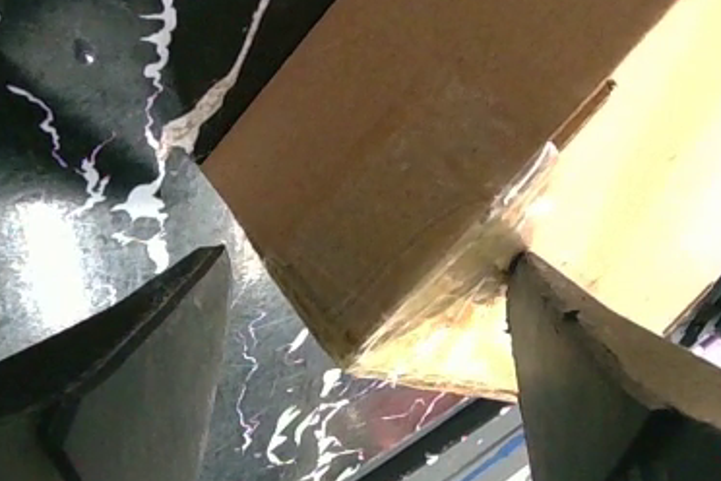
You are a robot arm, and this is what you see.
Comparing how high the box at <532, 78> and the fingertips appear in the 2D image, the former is higher.
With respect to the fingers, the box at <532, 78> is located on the right.
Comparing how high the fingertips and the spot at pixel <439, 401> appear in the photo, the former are higher.
